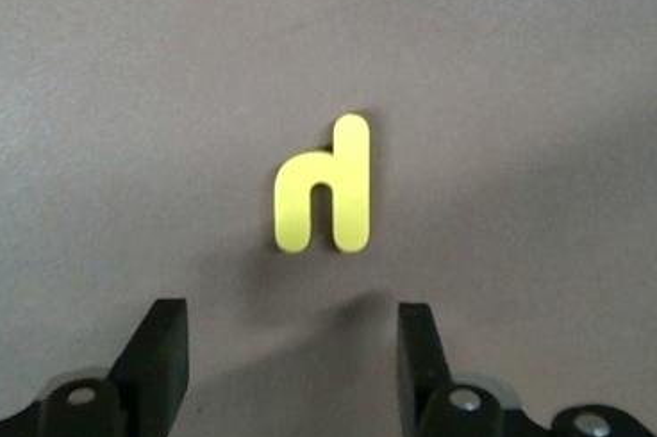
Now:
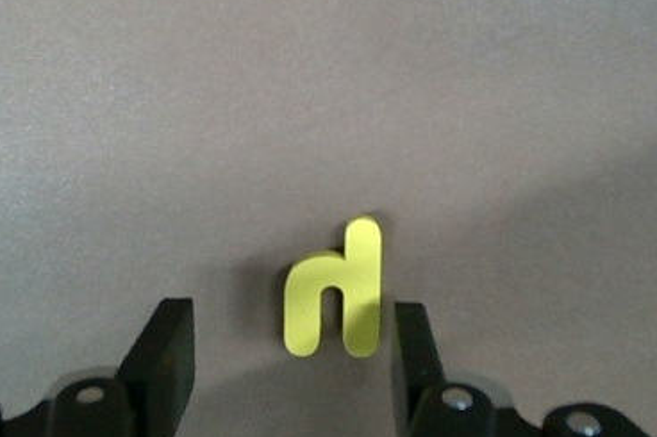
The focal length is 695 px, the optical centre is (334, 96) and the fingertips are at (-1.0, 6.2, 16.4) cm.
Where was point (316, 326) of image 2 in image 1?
[306, 222]
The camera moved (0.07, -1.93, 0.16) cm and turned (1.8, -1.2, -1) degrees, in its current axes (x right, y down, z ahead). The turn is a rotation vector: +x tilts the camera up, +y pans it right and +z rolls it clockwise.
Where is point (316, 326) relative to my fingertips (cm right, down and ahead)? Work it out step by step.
Same point in image 1: (306, 222)
Lens distortion: small
Corrected for the turn = (306, 222) rotated by (-1.8, 1.2, 1) degrees = (318, 244)
Parallax in y = 244 - 326 = -82 px
Pixels from centre = 244 - 96 = 148 px
Depth = (focal length · move down - pixels from centre · move ahead) / parallax = (695 · (-1.93) - 148 · 0.16) / (-82) = (-1341.35 - 23.68) / (-82) = -1365.03 / (-82) = 16.6 cm
Right of the camera = (x - centre x) · depth / focal length = (316 - 334) · 16.6 / 695 = -0.4 cm
Down from the camera = (y - centre y) · depth / focal length = (326 - 96) · 16.6 / 695 = 5.5 cm
From the fingertips = (right, down, depth) - fingertips = (-0.4, 5.5, 16.6) - (-1.0, 6.2, 16.4) = (0.6, -0.7, 0.2) cm
If I closed now, would that point be between the fingertips? yes
